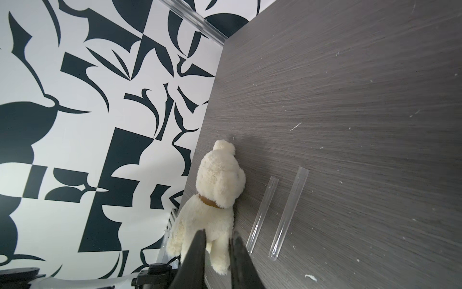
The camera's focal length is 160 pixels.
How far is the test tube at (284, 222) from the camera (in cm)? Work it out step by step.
Physical span ≈ 15.3 cm
Endpoints: (271, 259), (304, 168)
Apparent span = sqrt((304 - 271)^2 + (259 - 168)^2) = 97 px
Distance from the camera = focal length * physical span / apparent span = 160 * 15.3 / 97 = 25.2 cm
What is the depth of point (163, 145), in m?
0.657
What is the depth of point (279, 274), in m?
0.255
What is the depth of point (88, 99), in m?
0.518
